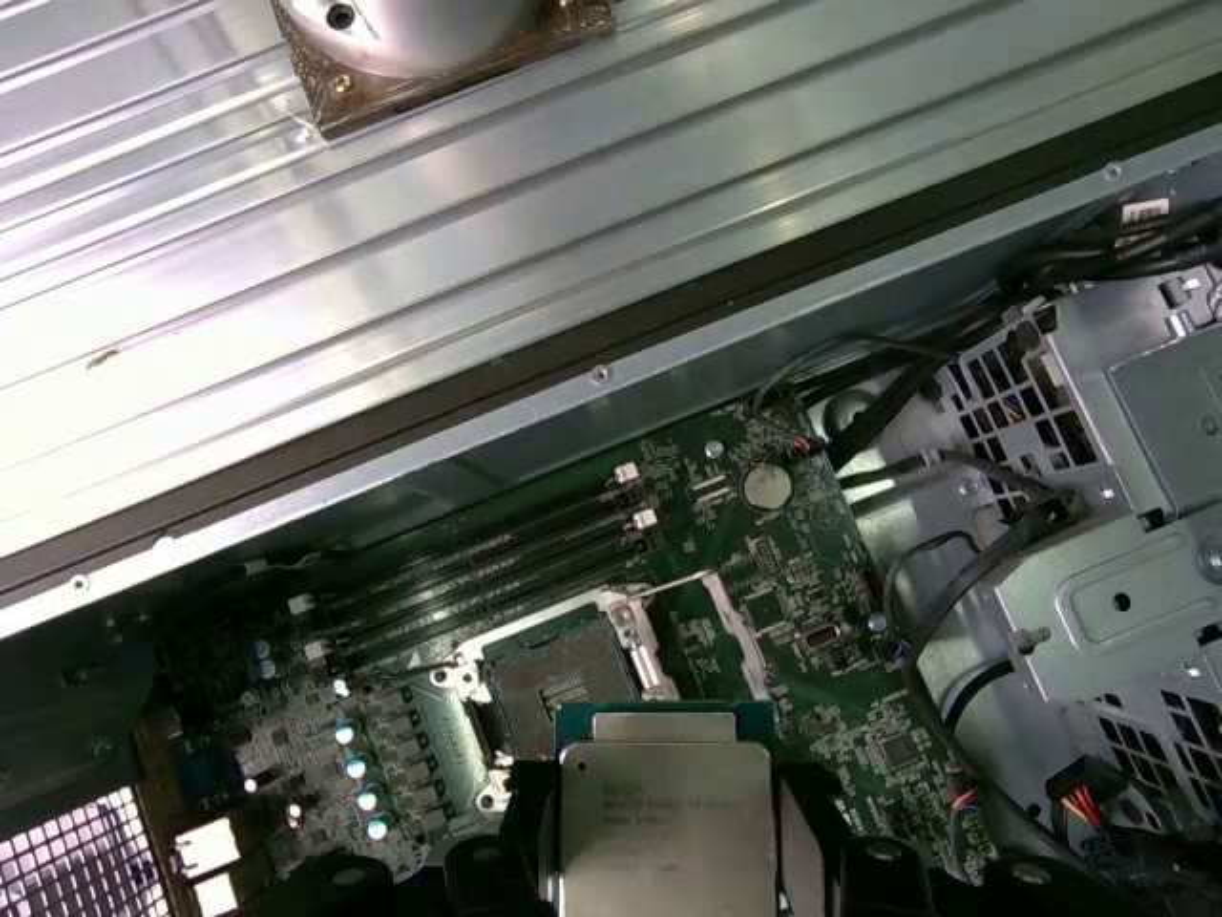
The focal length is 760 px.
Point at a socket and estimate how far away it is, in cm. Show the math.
Pixel: (558, 679)
Edges: (501, 717), (625, 663)
Size in pixels = sqrt((625 - 501)^2 + (717 - 663)^2) = 135 px
Actual size ≈ 5.7 cm
Depth = focal length * actual size / size in pixels = 760 * 5.7 / 135 = 32.1 cm
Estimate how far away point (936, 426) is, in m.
0.348
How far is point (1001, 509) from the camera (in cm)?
33.1
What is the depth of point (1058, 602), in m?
0.239
